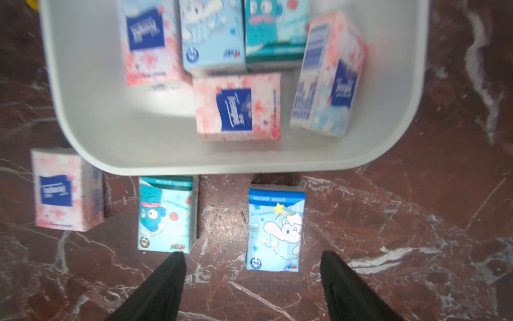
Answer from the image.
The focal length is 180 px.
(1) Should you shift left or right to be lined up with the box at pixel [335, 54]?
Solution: Right
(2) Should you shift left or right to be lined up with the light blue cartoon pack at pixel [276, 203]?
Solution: Right
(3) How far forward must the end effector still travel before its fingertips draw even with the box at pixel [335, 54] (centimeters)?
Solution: 8.0 centimeters
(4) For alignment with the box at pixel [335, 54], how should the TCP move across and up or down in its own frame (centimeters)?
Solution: Right: 5.7 centimeters, up: 9.2 centimeters
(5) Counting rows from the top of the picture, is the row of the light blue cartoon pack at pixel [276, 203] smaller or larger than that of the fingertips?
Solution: Smaller
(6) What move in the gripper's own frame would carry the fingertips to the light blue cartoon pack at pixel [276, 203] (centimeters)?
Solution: Right: 2.1 centimeters, down: 2.0 centimeters, forward: 6.8 centimeters
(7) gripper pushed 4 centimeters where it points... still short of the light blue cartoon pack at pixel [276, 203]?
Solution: Yes
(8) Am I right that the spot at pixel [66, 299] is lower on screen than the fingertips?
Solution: Yes
